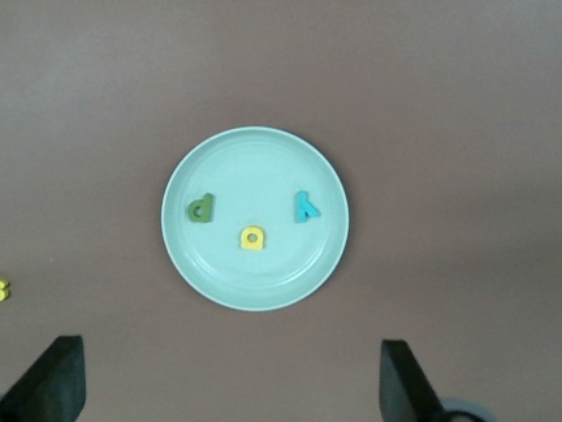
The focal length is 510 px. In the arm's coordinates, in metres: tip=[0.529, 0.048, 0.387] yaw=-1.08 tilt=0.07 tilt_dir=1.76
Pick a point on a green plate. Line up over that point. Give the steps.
Green plate: at (191, 258)
Going straight down, the gripper lands at: (280, 188)
Offset right in the picture ≈ -0.098 m
Offset up in the picture ≈ -0.077 m
Picture right, in the arm's axes = (cos(yaw), sin(yaw)) = (cos(-1.08), sin(-1.08)) = (0.471, -0.882)
Picture up, in the arm's axes = (-sin(yaw), cos(yaw)) = (0.882, 0.471)
Move = offset right × picture right + offset up × picture up = -0.098 × (0.471, -0.882) + (-0.077) × (0.882, 0.471) = (-0.114, 0.050) m
Goal = tip + move = (0.529, 0.048) + (-0.114, 0.050) = (0.415, 0.098) m
Distance to move = √((-0.114)² + 0.050²) = 0.124 m
Lined up already (within 0.02 m)? 0.124 ≥ 0.02, so no
